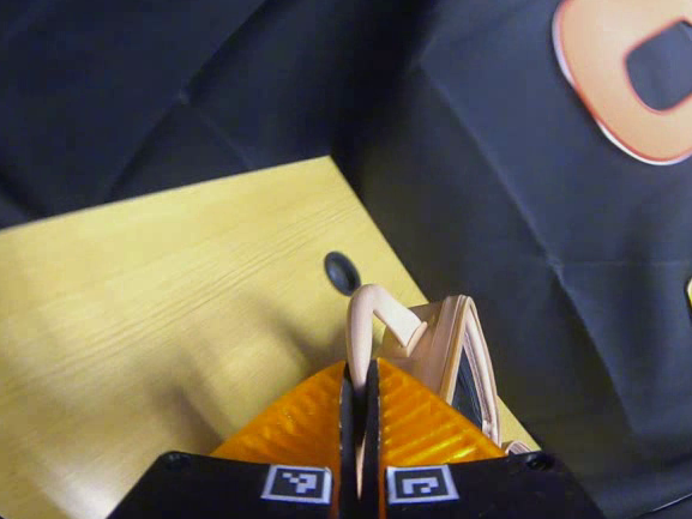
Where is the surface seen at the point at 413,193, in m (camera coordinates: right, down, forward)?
(0.081, -0.089, 0.447)

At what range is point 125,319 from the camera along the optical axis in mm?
190

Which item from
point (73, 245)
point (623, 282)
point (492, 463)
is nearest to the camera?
point (492, 463)

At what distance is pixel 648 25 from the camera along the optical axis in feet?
0.841

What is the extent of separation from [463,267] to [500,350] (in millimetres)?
152

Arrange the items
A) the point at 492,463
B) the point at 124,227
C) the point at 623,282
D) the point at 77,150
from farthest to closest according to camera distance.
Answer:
1. the point at 77,150
2. the point at 623,282
3. the point at 124,227
4. the point at 492,463

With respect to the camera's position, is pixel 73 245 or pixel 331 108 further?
pixel 331 108

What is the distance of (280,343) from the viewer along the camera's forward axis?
0.271m

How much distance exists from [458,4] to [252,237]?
37.0 cm

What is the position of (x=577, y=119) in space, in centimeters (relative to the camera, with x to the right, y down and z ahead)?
(26.1, -17.0, 34.2)

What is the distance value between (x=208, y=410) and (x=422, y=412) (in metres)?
0.148

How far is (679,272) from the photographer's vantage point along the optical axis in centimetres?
35.3

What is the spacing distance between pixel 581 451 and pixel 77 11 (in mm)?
1040

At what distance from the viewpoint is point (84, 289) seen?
17.6 centimetres

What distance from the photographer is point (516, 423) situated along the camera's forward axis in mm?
511

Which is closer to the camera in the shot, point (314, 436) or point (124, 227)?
point (314, 436)

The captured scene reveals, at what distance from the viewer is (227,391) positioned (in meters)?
0.218

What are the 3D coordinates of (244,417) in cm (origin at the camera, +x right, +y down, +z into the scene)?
(-6.4, 11.5, 21.6)

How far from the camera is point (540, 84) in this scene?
0.342 metres

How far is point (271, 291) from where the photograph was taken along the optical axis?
29.1cm

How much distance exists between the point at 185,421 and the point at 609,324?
0.489 meters

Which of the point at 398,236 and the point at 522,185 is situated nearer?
the point at 522,185

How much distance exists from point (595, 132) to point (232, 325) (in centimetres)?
42.4
